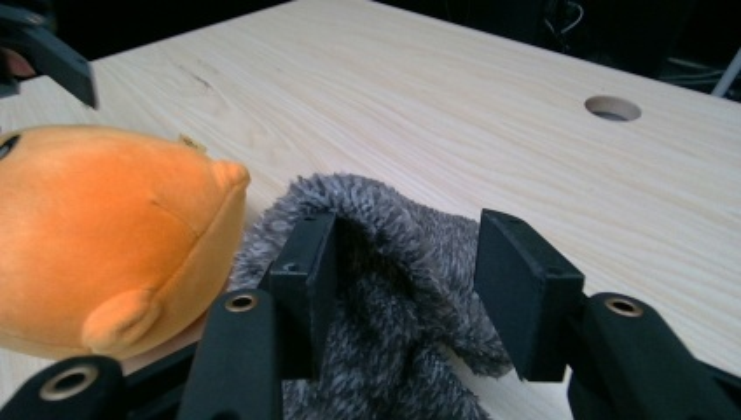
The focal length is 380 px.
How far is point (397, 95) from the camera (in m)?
0.40
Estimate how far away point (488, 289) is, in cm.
9.4
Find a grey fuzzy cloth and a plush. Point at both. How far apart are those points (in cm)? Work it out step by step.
Grey fuzzy cloth: pixel (409, 312), depth ≈ 14.2 cm
Plush: pixel (121, 205), depth ≈ 16.4 cm
Offset across the image ≈ 12.9 cm
Depth offset = 16.4 - 14.2 = 2.2 cm
Total distance = √(offset across the image² + depth offset²) = √(12.9² + 2.2²) = 13.1 cm
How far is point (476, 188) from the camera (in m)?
0.29
